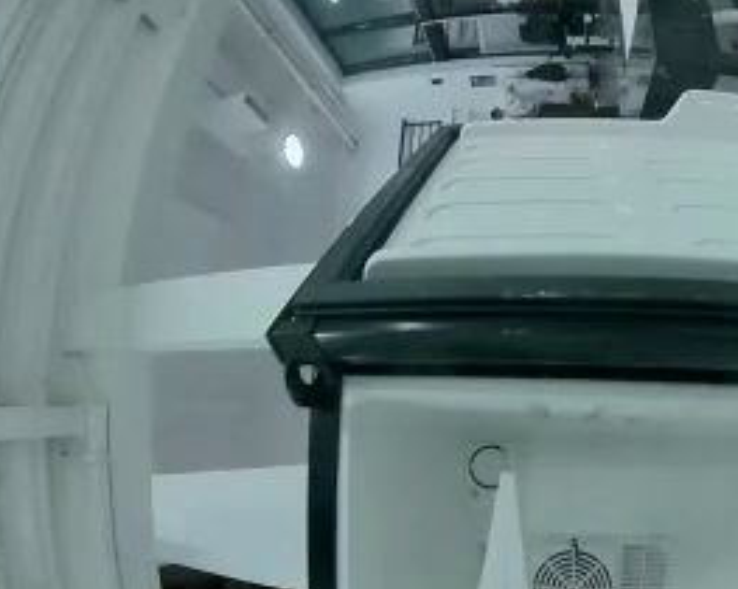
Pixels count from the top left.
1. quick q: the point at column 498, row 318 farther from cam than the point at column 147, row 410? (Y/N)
N
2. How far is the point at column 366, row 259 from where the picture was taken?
about 11.3 in
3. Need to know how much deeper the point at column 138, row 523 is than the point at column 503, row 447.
about 49.9 in
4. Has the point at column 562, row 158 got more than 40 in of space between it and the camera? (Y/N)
N
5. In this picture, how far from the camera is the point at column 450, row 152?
about 19.0 in
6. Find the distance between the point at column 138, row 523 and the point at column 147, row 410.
about 19.2 in
